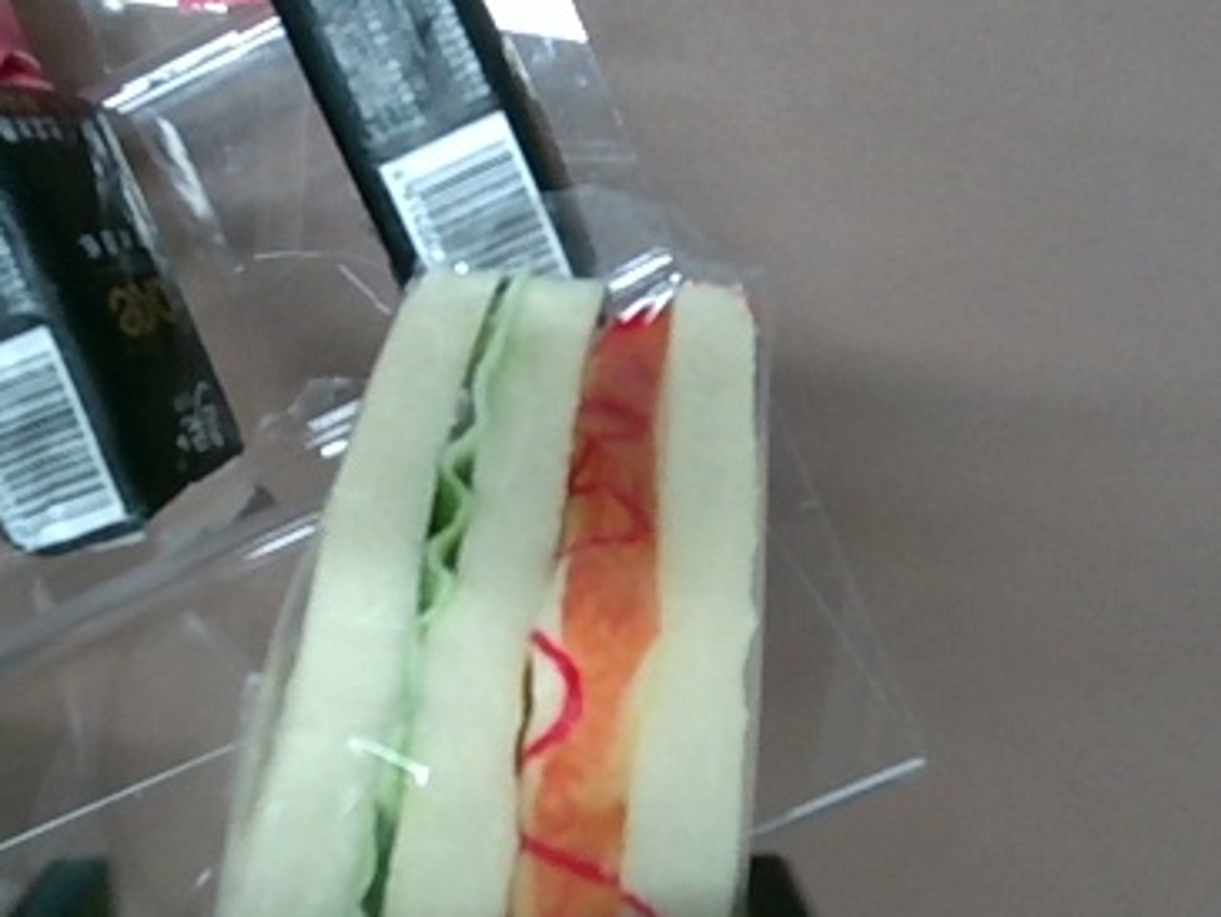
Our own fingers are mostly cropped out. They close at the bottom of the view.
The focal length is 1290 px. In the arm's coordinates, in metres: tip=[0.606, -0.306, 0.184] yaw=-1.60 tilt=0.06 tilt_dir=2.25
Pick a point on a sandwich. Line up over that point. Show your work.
Sandwich: pixel (513, 751)
Where the gripper would land: (428, 889)
Offset right in the picture ≈ 0.011 m
Offset up in the picture ≈ 0.022 m
Picture right, in the arm's axes = (cos(yaw), sin(yaw)) = (cos(-1.60), sin(-1.60)) = (-0.029, -1.000)
Picture up, in the arm's axes = (-sin(yaw), cos(yaw)) = (1.000, -0.029)
Move = offset right × picture right + offset up × picture up = 0.011 × (-0.029, -1.000) + 0.022 × (1.000, -0.029) = (0.022, -0.012) m
Goal = tip + move = (0.606, -0.306) + (0.022, -0.012) = (0.628, -0.318) m
Length of the move = √(0.022² + (-0.012)²) = 0.025 m
Lined up already (within 0.02 m)? 0.025 ≥ 0.02, so no
